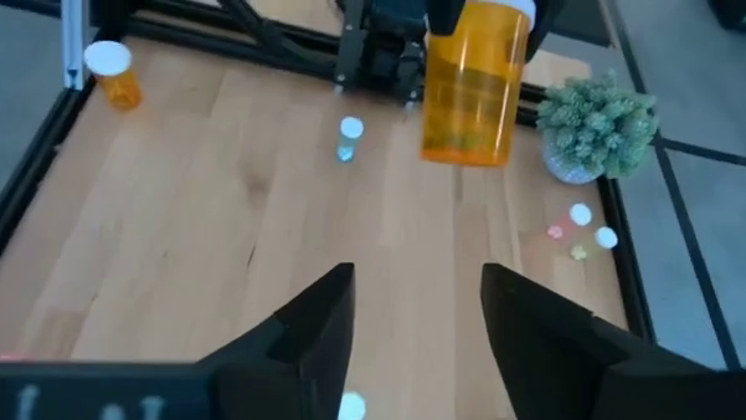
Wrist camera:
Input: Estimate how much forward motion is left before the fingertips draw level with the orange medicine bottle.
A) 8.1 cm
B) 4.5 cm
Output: A
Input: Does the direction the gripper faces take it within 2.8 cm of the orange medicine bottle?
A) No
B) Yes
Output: A
